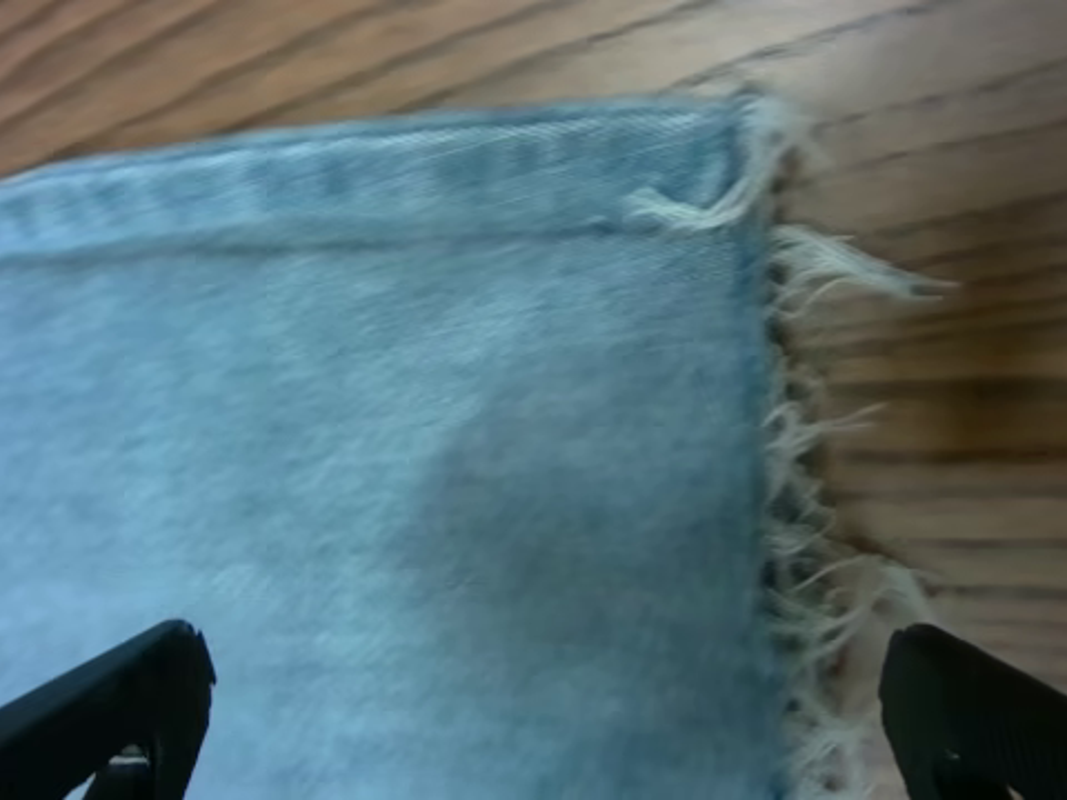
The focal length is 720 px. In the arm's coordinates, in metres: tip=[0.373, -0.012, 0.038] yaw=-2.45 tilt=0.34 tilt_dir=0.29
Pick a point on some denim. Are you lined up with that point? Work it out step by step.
Denim: pixel (301, 387)
Going straight down, the gripper lands at: (617, 519)
Error right in the picture ~ -0.068 m
Error up in the picture ~ 0.018 m
Picture right, in the arm's axes = (cos(yaw), sin(yaw)) = (cos(-2.45), sin(-2.45)) = (-0.770, -0.638)
Picture up, in the arm's axes = (-sin(yaw), cos(yaw)) = (0.638, -0.770)
Move = error right * picture right + error up * picture up = -0.068 * (-0.770, -0.638) + 0.018 * (0.638, -0.770) = (0.064, 0.030) m
Goal = tip + move = (0.373, -0.012) + (0.064, 0.030) = (0.437, 0.018) m
Length of the move = sqrt(0.064**2 + 0.030**2) = 0.071 m
Lined up (within 0.02 m)? 0.071 >= 0.02, so no
